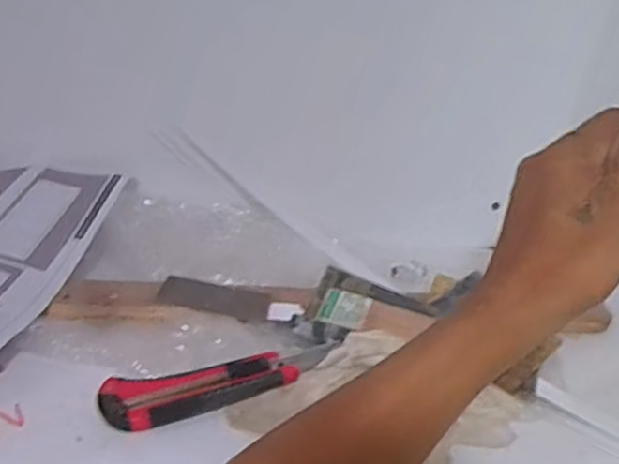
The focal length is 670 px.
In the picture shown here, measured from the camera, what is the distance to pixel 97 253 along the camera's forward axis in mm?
586

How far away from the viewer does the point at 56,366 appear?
0.477 m

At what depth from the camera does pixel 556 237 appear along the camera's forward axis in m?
0.347

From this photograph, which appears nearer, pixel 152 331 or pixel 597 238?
pixel 597 238

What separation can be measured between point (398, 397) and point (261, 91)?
1.511 feet

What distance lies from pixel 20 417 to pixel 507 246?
329mm

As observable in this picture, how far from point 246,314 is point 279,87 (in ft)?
0.957

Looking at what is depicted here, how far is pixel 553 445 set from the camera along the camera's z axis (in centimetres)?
49.3

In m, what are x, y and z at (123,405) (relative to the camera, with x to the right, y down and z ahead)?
(-0.127, 0.119, 0.438)

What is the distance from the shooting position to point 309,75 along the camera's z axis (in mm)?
734

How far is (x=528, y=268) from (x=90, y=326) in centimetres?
33.8

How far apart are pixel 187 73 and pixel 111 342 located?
0.296m

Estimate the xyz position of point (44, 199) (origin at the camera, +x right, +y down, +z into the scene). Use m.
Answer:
(-0.259, -0.032, 0.634)

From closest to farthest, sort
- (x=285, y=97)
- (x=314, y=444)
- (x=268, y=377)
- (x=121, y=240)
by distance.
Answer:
1. (x=314, y=444)
2. (x=268, y=377)
3. (x=121, y=240)
4. (x=285, y=97)

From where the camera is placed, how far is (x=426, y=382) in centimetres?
34.8

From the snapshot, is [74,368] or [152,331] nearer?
[74,368]

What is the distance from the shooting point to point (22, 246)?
1.889 ft

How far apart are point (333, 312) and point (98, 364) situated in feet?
0.628

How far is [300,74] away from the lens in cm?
73.1

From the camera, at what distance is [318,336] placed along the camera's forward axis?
1.703 feet

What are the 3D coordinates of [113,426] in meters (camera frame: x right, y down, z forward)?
(-0.132, 0.132, 0.432)

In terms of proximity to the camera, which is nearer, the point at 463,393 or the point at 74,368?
the point at 463,393

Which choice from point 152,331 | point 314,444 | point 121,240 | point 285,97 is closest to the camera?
point 314,444
